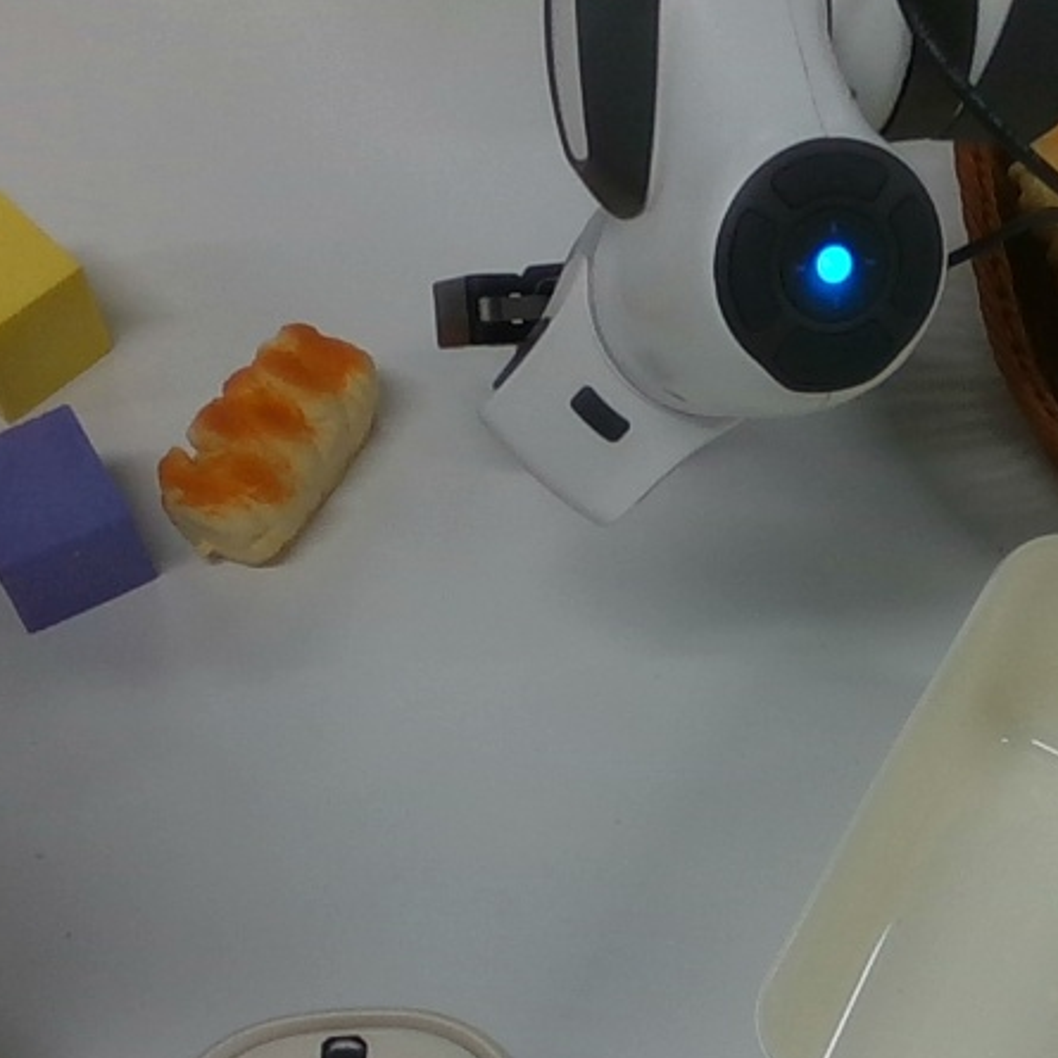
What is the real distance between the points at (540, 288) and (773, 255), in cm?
25.6
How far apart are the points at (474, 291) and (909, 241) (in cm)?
26.3
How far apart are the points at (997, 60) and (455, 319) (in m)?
0.28
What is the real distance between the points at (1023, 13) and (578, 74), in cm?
13.4
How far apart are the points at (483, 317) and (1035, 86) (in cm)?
25.3
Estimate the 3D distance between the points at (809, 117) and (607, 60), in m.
0.07
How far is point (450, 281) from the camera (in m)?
0.85
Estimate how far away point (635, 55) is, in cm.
61.8
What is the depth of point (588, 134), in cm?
63.4
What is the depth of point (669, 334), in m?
0.63
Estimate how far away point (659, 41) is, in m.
0.61
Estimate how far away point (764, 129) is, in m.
0.59
